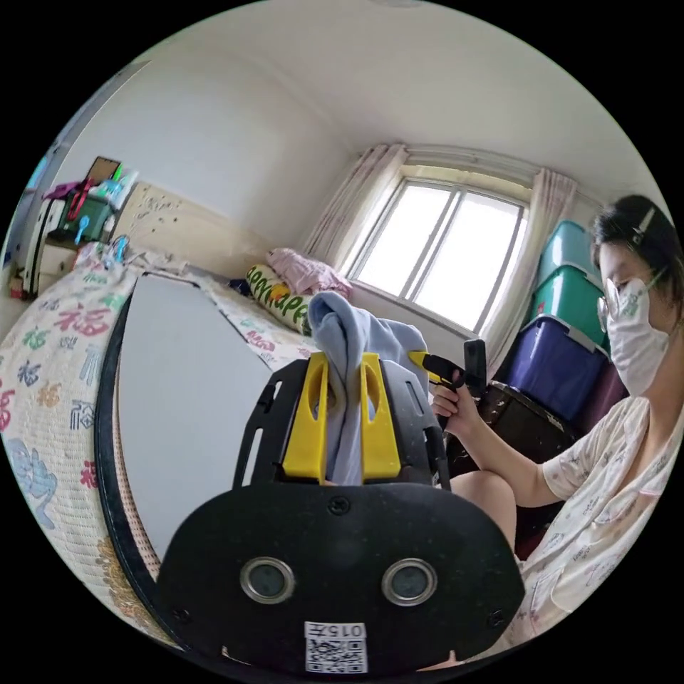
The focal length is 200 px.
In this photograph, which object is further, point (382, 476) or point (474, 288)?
point (474, 288)

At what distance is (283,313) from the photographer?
1722 mm

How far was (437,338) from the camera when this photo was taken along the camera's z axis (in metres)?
1.735

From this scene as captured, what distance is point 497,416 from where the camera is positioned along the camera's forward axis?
788 millimetres

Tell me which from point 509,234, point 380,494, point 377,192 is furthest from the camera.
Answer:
point 377,192

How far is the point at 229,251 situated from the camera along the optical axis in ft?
6.867

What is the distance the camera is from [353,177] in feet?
7.500

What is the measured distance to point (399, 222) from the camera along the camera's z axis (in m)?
2.365

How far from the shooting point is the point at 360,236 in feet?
7.777

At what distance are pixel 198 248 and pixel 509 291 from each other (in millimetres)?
3162

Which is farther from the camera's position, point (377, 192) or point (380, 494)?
point (377, 192)

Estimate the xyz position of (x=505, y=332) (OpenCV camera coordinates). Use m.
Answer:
(1.198, -0.124, 1.220)

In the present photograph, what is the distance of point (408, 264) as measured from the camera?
7.303 ft

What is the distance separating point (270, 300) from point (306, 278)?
0.428 metres

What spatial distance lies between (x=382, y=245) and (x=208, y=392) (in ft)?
8.735

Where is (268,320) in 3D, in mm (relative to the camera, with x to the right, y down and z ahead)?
(-667, -239, 1628)

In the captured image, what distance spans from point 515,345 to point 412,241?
5.844 ft

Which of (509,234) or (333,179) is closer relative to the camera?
(509,234)

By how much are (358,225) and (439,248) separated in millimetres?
1045

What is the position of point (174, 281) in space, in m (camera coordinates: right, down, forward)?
(-1.373, -0.535, 1.188)

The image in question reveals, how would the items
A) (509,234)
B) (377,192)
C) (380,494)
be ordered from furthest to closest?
(377,192) > (509,234) > (380,494)

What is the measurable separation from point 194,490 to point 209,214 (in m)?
2.666

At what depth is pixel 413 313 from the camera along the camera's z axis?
73.53 inches
